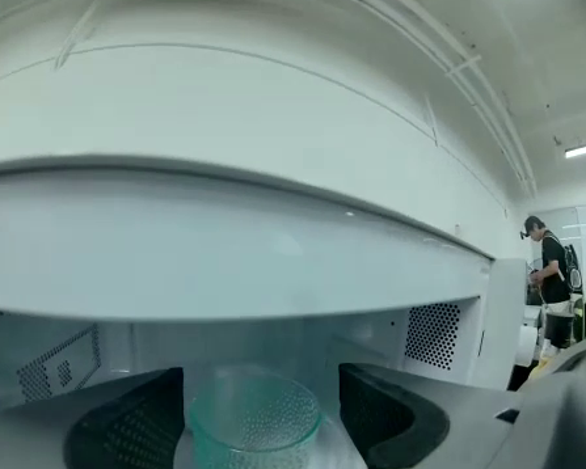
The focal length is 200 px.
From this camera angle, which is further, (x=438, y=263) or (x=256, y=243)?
(x=438, y=263)

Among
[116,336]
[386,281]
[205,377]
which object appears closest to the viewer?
[386,281]

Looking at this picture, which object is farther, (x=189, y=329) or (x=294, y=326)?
(x=294, y=326)

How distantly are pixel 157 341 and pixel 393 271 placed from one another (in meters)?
0.31

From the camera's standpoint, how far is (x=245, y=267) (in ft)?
0.13

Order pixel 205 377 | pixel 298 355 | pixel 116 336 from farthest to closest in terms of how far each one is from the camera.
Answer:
pixel 298 355, pixel 205 377, pixel 116 336

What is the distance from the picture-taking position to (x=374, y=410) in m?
0.05

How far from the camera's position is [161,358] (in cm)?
21.6

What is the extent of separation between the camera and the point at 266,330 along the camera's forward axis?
30.5 cm

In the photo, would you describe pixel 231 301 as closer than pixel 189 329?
Yes

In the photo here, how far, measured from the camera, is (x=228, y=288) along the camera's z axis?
36 mm

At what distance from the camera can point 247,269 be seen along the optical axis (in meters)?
0.04

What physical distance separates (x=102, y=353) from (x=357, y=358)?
311 millimetres

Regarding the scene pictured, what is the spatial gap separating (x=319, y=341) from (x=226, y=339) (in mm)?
148

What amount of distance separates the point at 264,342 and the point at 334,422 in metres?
0.17

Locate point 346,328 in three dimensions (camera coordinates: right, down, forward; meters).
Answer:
(0.072, 0.117, 0.233)

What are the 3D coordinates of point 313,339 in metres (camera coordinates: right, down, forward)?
(0.038, 0.166, 0.288)

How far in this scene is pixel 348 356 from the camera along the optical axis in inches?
8.73

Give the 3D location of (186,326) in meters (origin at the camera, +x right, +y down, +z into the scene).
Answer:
(-0.157, 0.134, 0.245)

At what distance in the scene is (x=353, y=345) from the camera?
21.9cm

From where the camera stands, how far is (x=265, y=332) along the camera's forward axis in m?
0.30

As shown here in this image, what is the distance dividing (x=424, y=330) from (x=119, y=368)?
1.151 feet

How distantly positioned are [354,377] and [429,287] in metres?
0.05
